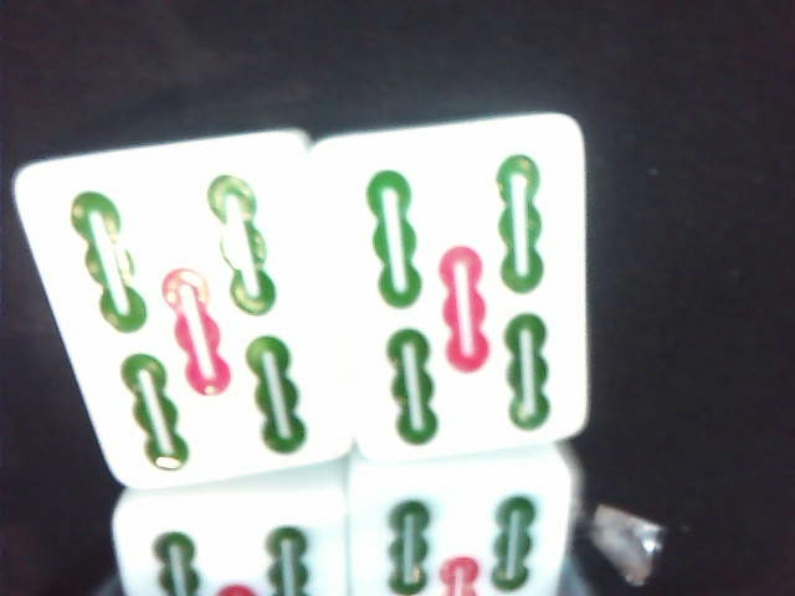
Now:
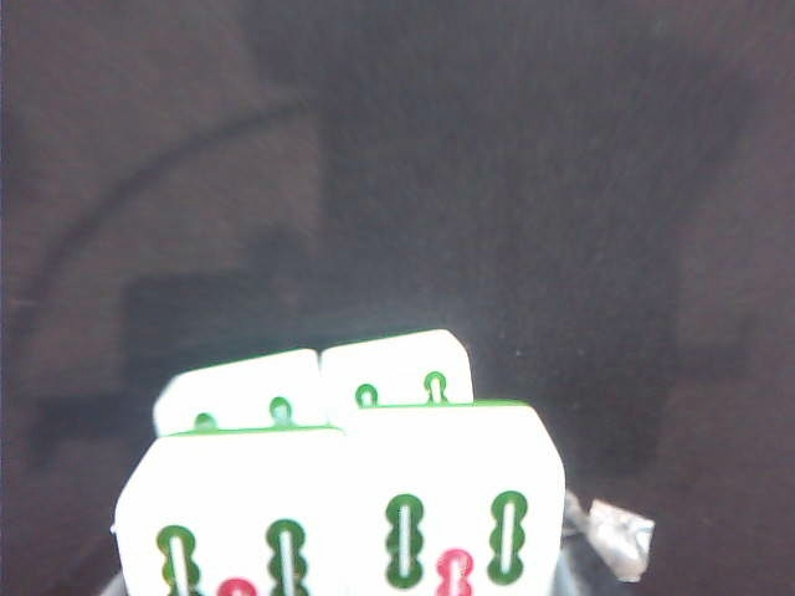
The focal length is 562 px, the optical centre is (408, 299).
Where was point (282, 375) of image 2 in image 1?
[242, 152]
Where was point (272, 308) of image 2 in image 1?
[243, 65]
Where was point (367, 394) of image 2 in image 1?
[396, 197]
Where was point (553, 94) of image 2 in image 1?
out of view
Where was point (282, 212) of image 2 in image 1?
out of view
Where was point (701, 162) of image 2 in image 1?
out of view
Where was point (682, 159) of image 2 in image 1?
out of view
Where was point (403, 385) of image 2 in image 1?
[463, 186]
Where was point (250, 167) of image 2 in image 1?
out of view
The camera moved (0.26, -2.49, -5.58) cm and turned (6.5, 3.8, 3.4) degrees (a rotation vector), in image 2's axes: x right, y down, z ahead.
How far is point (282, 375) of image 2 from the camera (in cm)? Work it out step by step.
Same point in image 1: (242, 152)
Lens distortion: small
Corrected for the turn = (242, 152) rotated by (-6.5, -3.8, -3.4) degrees = (198, 227)
Shift in y = 227 − 375 = -148 px
Pixels from centre = 227 − 299 = -72 px
Depth = (focal length × move down − pixels from centre × move ahead) / shift = (562 × (-2.49) − (-72) × (-5.58)) / (-148) = (-1399.38 − 401.76) / (-148) = -1801.14 / (-148) = 12.2 cm
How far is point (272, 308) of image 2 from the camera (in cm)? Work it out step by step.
Same point in image 1: (243, 65)
Lens distortion: small
Corrected for the turn = (243, 65) rotated by (-6.5, -3.8, -3.4) degrees = (197, 143)
Shift in y = 143 − 308 = -165 px
Pixels from centre = 143 − 299 = -156 px
Depth = (focal length × move down − pixels from centre × move ahead) / shift = (562 × (-2.49) − (-156) × (-5.58)) / (-165) = (-1399.38 − 870.48) / (-165) = -2269.86 / (-165) = 13.8 cm
